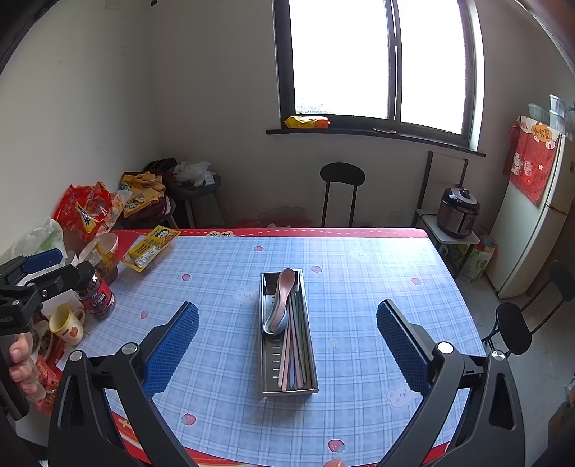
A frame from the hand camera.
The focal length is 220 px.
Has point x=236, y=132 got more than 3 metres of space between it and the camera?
no
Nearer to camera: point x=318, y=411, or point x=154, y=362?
point x=154, y=362
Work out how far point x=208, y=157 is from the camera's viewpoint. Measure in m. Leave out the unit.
1.291
